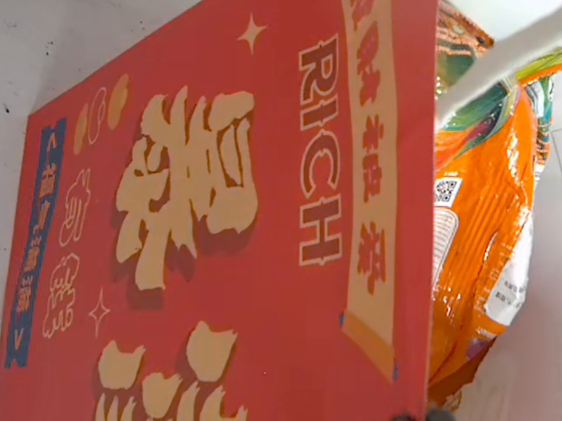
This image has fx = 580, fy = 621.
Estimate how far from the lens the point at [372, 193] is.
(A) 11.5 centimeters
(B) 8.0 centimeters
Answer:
A
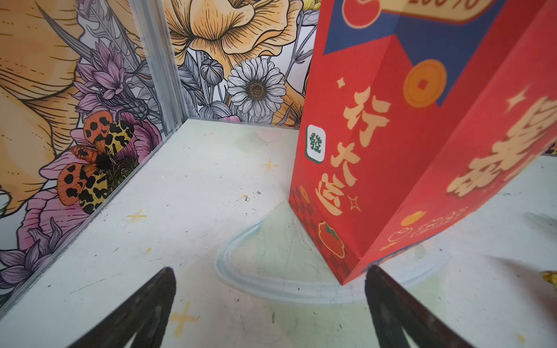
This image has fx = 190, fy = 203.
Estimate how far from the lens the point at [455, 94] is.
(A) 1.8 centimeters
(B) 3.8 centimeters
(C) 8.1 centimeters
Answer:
C
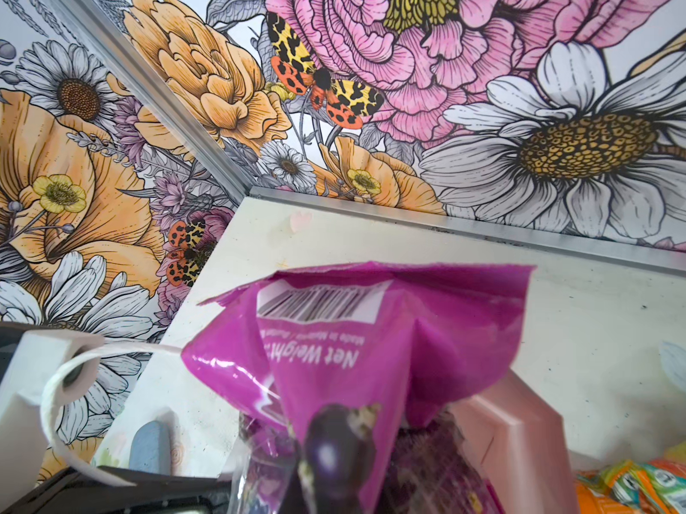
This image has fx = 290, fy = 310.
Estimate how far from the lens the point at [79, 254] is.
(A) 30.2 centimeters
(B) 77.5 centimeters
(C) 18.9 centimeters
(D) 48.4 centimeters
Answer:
D
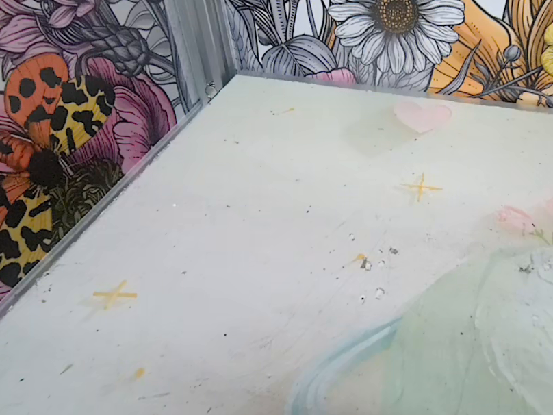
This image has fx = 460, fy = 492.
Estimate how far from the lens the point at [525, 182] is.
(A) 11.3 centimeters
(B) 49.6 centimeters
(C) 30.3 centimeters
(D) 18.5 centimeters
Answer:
C
